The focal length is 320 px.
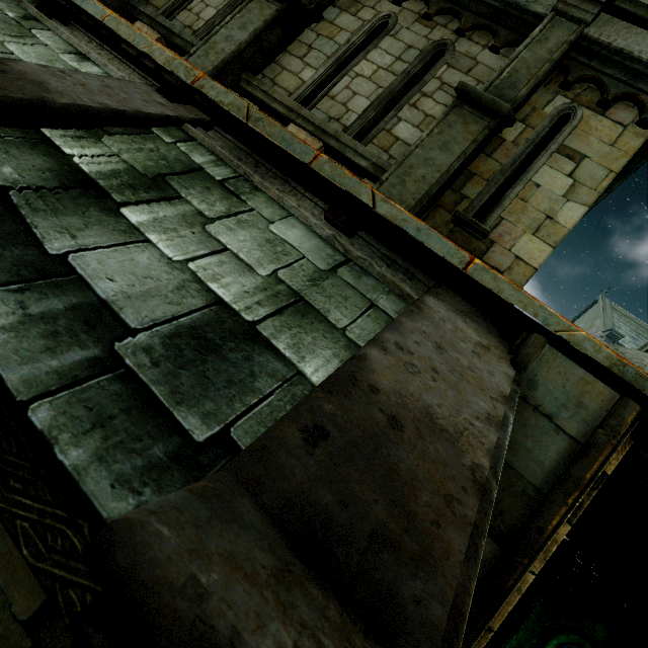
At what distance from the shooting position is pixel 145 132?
2.31m

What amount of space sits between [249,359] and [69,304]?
68 centimetres

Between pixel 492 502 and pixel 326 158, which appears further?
pixel 326 158

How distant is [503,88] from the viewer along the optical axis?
13.7 feet

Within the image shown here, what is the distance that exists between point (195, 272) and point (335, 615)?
138 cm

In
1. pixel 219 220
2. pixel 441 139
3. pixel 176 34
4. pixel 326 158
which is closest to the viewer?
pixel 219 220

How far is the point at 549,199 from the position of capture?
4031 millimetres

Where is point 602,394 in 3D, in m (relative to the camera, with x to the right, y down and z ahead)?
(1.47, 0.37, 1.70)

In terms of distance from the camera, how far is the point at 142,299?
132 centimetres

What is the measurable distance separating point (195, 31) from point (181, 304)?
21.3ft

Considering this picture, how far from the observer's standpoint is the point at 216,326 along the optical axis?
4.53 feet

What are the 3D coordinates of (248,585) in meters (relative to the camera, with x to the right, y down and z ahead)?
(-0.13, 0.45, 0.56)

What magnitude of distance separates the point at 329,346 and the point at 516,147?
4.44m

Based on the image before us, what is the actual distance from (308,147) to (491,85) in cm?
347

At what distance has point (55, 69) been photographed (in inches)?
87.4

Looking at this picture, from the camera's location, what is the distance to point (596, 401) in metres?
1.70

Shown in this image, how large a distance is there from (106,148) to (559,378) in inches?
118

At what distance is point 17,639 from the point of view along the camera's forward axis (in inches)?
50.7

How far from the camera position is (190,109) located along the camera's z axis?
2.70 m

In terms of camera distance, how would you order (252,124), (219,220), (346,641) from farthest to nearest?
1. (252,124)
2. (219,220)
3. (346,641)

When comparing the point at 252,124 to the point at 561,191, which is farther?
the point at 561,191

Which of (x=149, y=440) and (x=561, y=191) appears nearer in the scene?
(x=149, y=440)

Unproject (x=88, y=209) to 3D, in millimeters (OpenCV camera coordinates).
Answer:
(-1157, -565, 1592)
